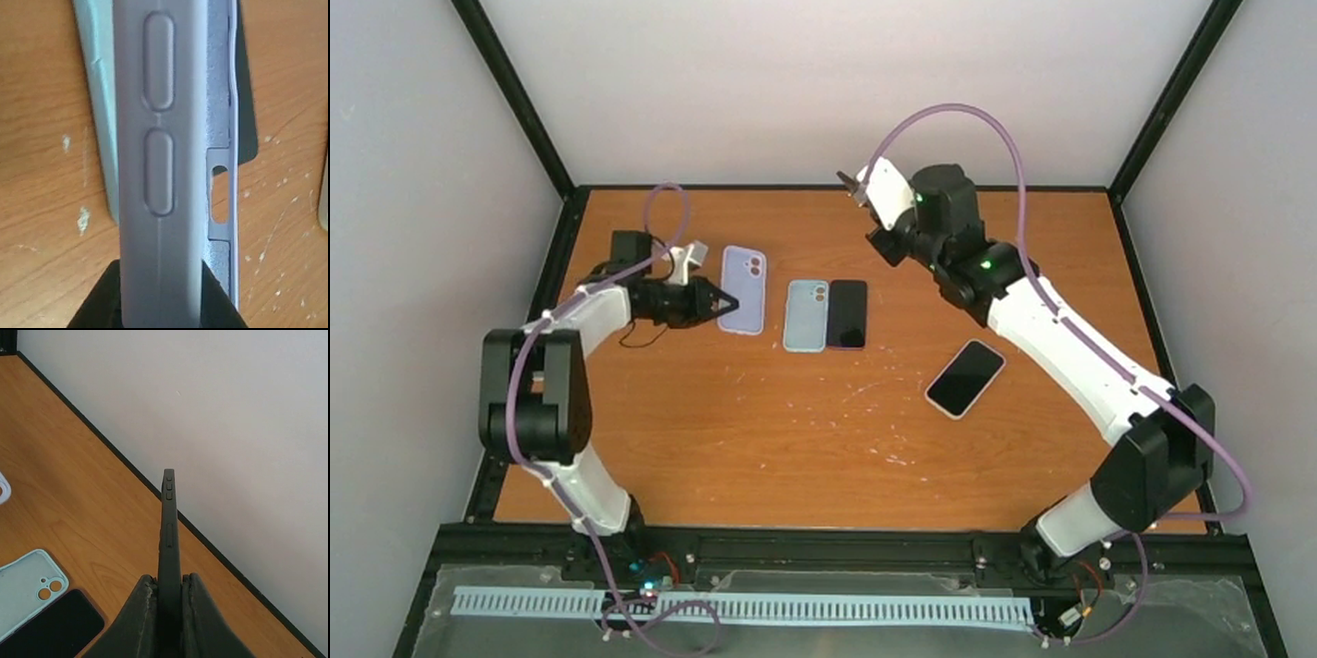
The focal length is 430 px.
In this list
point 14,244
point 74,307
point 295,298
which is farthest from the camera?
point 295,298

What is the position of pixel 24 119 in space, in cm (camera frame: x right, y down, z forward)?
(-6.1, -2.0, 18.4)

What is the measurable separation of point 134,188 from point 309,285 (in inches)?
15.11

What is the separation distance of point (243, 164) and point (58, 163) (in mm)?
151

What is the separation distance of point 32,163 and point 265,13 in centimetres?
25.3

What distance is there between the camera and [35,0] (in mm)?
188

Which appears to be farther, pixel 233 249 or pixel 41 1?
pixel 41 1

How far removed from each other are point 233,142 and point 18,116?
96mm

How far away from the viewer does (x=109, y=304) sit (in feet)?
0.237

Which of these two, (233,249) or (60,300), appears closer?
(233,249)

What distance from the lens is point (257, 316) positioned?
0.328m

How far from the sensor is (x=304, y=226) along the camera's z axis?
393 millimetres

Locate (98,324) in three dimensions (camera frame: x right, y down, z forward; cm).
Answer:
(-1.0, 2.4, 6.6)

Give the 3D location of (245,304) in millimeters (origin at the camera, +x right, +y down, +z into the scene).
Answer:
(58, 100, 315)

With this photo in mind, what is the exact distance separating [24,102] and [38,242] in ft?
0.202

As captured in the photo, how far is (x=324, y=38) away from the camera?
17.69 inches

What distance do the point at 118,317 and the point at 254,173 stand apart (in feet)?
0.897

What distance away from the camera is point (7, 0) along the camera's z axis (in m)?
0.177

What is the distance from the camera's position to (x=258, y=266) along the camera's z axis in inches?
13.02

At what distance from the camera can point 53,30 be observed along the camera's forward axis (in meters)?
0.195

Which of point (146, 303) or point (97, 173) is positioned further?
point (97, 173)

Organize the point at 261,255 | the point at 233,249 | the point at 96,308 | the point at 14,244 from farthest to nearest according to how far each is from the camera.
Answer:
the point at 261,255 → the point at 14,244 → the point at 233,249 → the point at 96,308

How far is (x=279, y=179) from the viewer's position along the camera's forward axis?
0.360 meters
